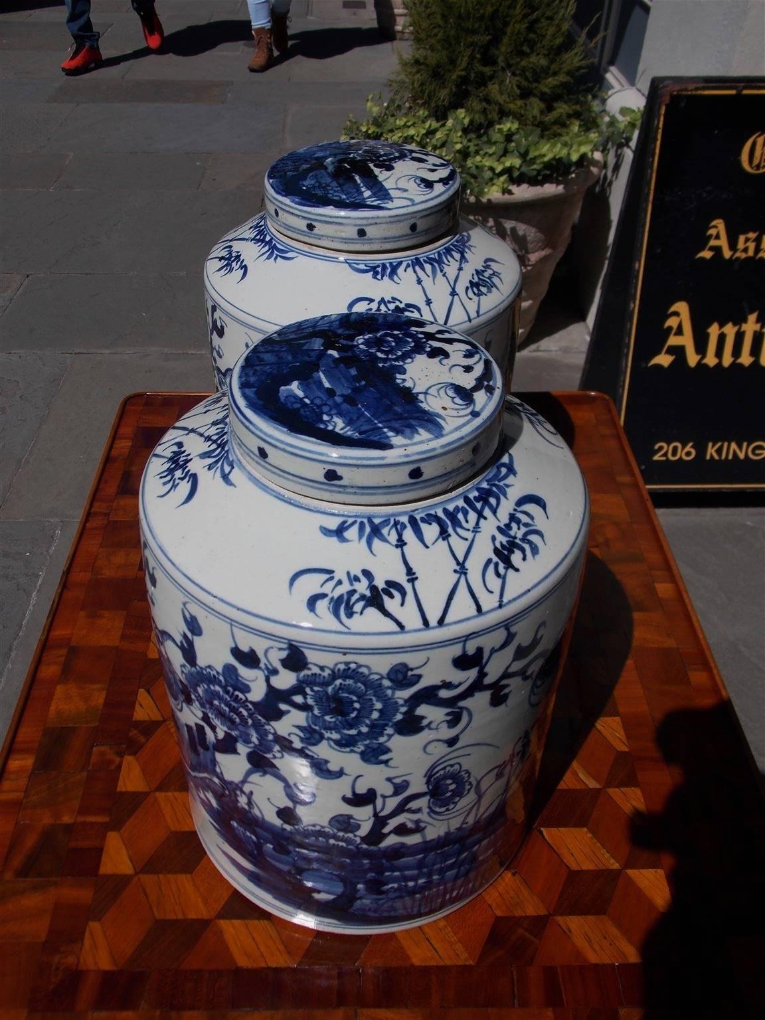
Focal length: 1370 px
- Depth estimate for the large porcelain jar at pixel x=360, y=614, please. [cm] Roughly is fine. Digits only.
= 78
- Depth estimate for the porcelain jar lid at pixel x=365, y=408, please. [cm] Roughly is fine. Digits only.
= 81
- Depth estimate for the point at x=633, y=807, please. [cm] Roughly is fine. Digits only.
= 106
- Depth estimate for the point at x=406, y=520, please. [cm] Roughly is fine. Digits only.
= 80
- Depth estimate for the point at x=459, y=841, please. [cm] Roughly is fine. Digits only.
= 92
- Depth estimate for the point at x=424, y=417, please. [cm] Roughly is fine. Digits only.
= 81
